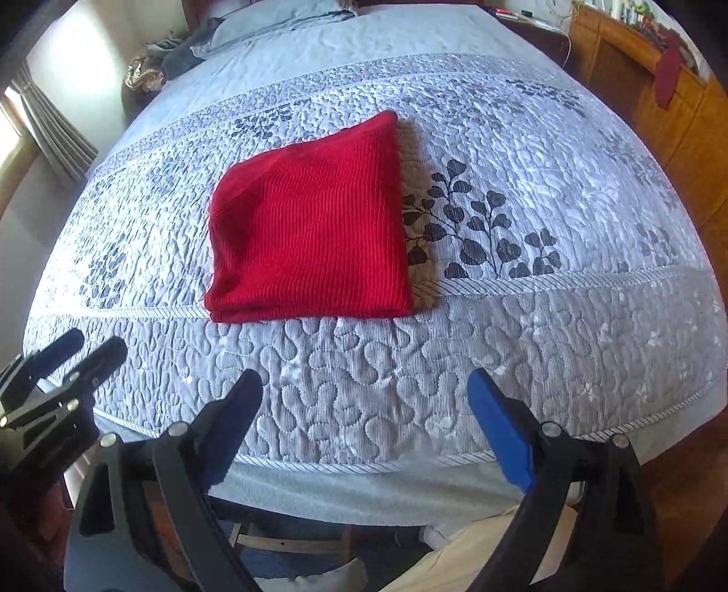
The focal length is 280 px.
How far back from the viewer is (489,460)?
0.606ft

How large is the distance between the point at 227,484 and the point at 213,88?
108.4 centimetres

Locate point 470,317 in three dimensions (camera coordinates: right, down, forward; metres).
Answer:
(0.091, 0.016, 0.230)

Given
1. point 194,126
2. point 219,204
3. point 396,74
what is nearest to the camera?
point 219,204

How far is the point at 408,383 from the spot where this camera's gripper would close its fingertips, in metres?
0.106

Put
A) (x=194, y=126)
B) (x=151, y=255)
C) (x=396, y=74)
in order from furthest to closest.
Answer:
1. (x=194, y=126)
2. (x=396, y=74)
3. (x=151, y=255)

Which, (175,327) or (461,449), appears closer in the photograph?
(461,449)

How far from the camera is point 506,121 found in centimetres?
32.5

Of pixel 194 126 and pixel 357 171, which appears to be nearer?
pixel 357 171

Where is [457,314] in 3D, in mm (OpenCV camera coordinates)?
(80, 14, 233)

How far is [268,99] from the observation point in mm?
516

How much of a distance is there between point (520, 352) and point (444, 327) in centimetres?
7.2

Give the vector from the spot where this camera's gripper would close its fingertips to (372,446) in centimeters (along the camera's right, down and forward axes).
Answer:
(0.5, 8.4, 7.8)

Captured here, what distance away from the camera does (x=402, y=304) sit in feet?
0.725

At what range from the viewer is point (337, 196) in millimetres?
259

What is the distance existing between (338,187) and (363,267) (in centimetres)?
9.1

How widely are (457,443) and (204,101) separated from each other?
103.5 cm

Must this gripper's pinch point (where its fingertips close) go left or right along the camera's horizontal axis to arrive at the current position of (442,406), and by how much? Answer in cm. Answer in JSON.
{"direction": "right", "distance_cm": 6.2}

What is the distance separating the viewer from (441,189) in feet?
0.955

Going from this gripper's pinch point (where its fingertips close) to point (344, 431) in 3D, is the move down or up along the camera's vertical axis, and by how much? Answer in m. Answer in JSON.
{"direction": "down", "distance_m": 0.074}

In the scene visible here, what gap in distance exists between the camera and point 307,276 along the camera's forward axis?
0.244m

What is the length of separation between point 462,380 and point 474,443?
0.055m

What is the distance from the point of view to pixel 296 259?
0.840ft

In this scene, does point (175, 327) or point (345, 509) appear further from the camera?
point (175, 327)

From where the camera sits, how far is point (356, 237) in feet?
0.801

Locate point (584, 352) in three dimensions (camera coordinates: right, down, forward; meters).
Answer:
(0.201, 0.049, 0.194)

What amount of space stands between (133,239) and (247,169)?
0.962 feet
